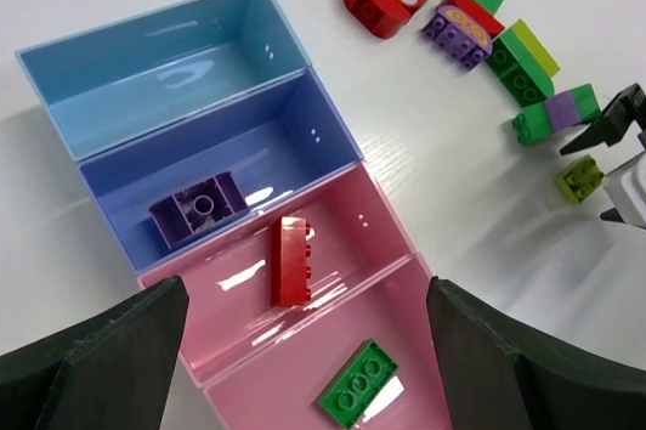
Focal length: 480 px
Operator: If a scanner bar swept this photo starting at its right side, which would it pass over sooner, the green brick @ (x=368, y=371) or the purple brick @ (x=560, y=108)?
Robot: The purple brick.
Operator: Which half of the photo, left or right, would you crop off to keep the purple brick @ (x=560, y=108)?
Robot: Left.
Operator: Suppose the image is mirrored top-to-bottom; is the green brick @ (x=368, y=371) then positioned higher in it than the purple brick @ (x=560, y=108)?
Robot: Yes.
